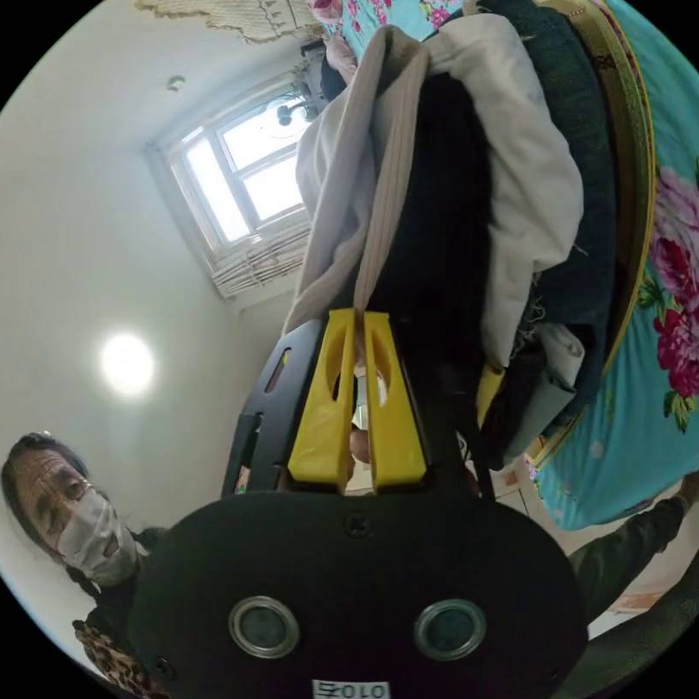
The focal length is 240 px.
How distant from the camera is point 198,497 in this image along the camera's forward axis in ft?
7.325

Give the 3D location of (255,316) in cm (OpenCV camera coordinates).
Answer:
(-157.1, -54.3, 384.1)

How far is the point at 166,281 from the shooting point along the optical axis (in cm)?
239.6

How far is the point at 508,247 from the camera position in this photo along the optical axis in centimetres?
16.4

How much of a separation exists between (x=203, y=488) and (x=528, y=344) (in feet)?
10.898

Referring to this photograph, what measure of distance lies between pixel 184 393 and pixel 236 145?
3150 mm

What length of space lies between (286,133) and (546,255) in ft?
11.530

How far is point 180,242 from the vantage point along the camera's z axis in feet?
8.606

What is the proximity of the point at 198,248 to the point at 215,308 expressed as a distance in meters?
0.897

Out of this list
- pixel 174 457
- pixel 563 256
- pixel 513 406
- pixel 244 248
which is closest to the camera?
pixel 563 256

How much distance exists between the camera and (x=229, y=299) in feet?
11.326

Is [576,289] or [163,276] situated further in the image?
[163,276]

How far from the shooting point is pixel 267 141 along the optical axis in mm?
2316

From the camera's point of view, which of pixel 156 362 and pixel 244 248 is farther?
pixel 244 248

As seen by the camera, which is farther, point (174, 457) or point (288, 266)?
point (288, 266)

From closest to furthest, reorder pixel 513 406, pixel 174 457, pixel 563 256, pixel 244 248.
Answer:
pixel 563 256 → pixel 513 406 → pixel 174 457 → pixel 244 248

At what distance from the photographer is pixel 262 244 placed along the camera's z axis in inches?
115.56

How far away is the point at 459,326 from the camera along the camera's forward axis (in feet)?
0.766

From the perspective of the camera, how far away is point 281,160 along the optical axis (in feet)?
8.230

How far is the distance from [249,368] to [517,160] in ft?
13.200

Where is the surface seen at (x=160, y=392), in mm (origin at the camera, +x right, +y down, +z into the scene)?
(-2062, 465, 2162)

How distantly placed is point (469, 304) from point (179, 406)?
3.074 m

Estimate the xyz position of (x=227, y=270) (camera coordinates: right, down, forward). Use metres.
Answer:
(-1.726, -1.092, 3.071)
